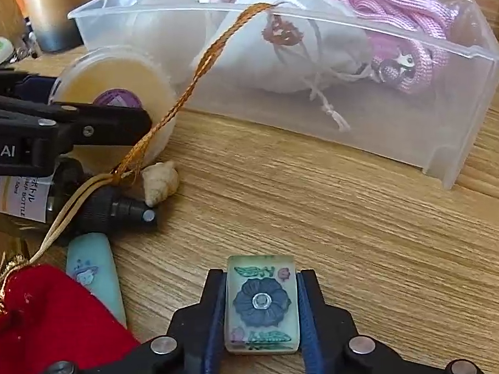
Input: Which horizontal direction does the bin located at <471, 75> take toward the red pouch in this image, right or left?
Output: left
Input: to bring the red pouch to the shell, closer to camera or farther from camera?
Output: farther
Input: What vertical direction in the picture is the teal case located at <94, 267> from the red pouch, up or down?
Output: up
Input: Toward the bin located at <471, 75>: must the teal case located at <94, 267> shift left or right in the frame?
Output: right
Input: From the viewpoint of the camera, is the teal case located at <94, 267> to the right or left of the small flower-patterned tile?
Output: left
